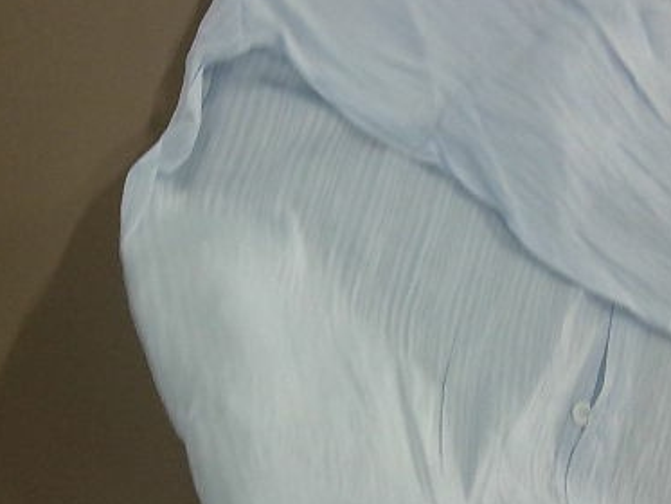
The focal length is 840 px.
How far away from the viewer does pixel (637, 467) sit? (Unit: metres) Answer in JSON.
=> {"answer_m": 0.439}
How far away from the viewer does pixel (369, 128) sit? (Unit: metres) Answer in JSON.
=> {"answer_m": 0.406}
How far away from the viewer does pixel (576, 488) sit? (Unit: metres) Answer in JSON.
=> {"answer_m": 0.413}
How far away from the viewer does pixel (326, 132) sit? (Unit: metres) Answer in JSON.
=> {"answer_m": 0.400}
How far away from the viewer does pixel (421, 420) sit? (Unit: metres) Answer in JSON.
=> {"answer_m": 0.378}
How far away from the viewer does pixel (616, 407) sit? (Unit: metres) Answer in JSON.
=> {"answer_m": 0.437}
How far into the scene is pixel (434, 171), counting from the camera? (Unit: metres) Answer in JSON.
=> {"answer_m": 0.414}
